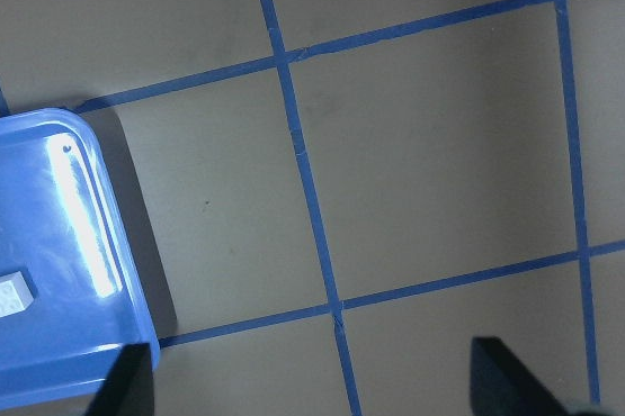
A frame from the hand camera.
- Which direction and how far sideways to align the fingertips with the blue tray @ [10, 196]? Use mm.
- Around 247mm to the left.
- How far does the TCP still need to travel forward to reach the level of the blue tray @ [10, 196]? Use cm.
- Approximately 31.5cm.
